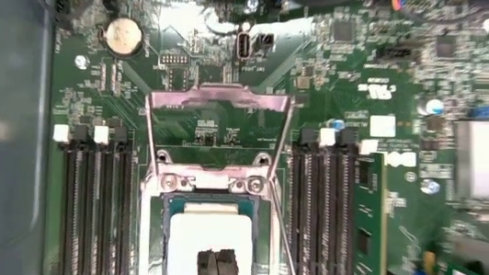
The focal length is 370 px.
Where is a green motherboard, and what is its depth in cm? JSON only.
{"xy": [372, 100], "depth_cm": 20.3}
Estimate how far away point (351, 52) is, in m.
0.20
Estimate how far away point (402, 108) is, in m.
0.20
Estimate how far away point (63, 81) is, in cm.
20.3
